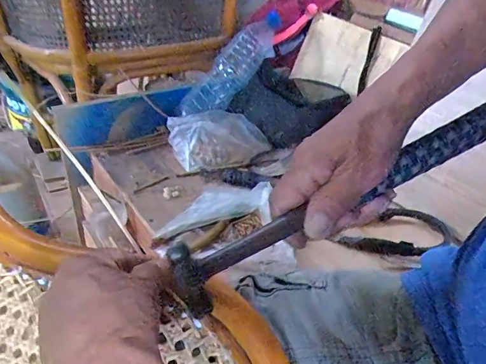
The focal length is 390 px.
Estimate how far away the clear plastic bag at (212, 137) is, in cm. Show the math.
Endpoints: (171, 146), (262, 132)
Actual size ≈ 16.4 cm
Size in the image = √((262 − 171)² + (146 − 132)²) = 92 px
Depth = focal length × actual size / size in the image = 390 × 16.4 / 92 = 69.5 cm
